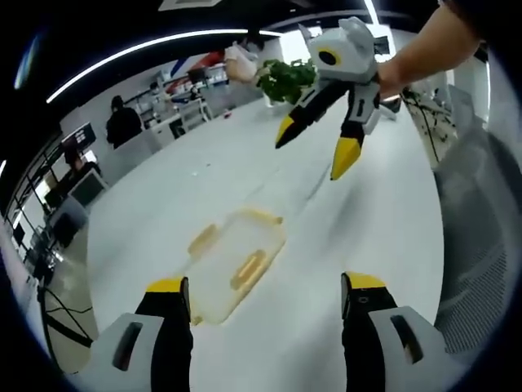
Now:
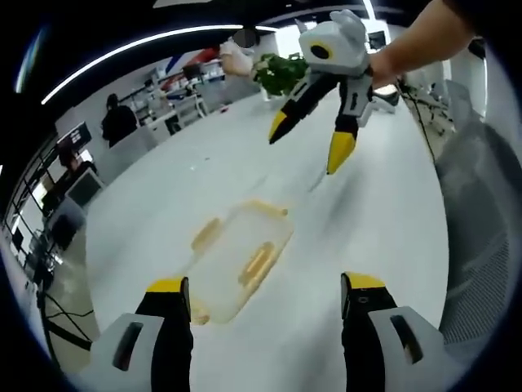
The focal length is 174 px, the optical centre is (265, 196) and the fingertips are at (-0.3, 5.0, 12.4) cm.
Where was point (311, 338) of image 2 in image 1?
[308, 341]
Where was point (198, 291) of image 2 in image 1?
[194, 293]
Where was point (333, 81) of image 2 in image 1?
[342, 88]
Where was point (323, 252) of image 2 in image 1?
[316, 260]
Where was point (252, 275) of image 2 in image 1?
[243, 280]
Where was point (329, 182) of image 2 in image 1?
[328, 189]
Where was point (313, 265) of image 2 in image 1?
[306, 273]
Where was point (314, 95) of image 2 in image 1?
[322, 102]
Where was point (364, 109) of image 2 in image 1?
[370, 116]
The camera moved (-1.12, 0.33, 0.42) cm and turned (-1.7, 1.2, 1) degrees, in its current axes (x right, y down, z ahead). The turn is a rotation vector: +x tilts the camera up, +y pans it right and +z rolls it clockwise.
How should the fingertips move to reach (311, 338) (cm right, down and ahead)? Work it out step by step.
In image 1: (308, 341)
Lens distortion: too large to triangulate
Estimated depth ~ 13.0 cm
Right of the camera ~ 4.8 cm
Down from the camera ~ 14.7 cm
From the fingertips = (right, down, depth) - fingertips = (4.8, 14.7, 13.0) - (-0.3, 5.0, 12.4) = (5.1, 9.7, 0.6) cm
Between the fingers? no
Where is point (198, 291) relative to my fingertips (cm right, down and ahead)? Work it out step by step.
In image 1: (194, 293)
Lens distortion: too large to triangulate
Estimated depth ~ 19.4 cm
Right of the camera ~ -9.0 cm
Down from the camera ~ 12.7 cm
From the fingertips = (right, down, depth) - fingertips = (-9.0, 12.7, 19.4) - (-0.3, 5.0, 12.4) = (-8.7, 7.7, 7.0) cm
Between the fingers? no
